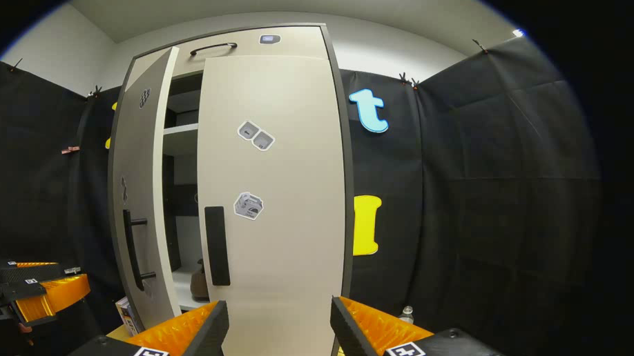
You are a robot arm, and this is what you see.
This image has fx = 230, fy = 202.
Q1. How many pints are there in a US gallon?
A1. Eight pints

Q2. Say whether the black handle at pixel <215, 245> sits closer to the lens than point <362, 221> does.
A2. yes

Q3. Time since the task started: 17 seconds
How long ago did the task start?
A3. The task started 17 seconds ago.

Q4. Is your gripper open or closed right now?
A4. It's open

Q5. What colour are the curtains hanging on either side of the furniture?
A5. The curtains are black.

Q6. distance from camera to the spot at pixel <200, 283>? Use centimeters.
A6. around 40.0 centimetres

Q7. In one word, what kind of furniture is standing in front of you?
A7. Cabinet

